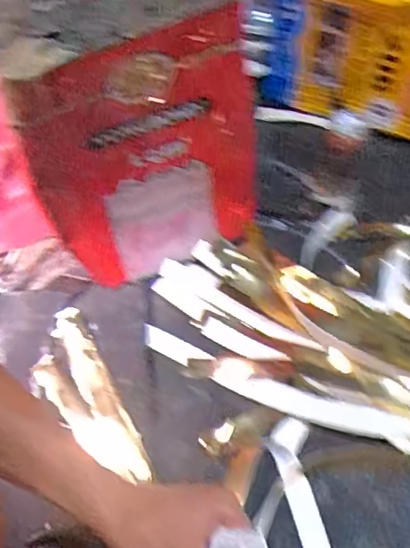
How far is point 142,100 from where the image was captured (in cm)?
56.0

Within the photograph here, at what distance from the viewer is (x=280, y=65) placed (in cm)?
87.5

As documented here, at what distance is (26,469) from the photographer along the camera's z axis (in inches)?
15.95

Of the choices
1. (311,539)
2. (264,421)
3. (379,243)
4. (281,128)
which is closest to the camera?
(311,539)

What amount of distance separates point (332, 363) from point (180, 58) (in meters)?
0.373

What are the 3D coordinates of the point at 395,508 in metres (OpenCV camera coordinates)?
(0.198, 0.243, 0.580)

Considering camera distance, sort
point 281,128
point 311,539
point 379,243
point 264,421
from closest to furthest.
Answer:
point 311,539, point 264,421, point 379,243, point 281,128

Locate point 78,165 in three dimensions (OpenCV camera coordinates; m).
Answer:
(-0.137, -0.117, 0.598)

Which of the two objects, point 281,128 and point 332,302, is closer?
point 332,302

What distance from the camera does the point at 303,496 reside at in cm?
59.8

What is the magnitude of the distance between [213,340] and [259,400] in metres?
0.099

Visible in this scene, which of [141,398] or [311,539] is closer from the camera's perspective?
[311,539]

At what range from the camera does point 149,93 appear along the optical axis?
0.552 meters

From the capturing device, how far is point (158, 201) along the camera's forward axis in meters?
0.679

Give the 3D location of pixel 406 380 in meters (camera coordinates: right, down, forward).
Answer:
(0.227, 0.120, 0.625)

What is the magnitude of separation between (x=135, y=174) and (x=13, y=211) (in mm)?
301

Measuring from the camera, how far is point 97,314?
0.733m

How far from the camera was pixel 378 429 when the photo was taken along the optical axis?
1.998ft

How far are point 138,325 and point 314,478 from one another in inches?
11.15

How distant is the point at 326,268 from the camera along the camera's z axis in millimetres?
750

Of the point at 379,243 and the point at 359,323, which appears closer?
the point at 359,323

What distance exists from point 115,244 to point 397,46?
486mm

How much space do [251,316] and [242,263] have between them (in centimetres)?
7.5
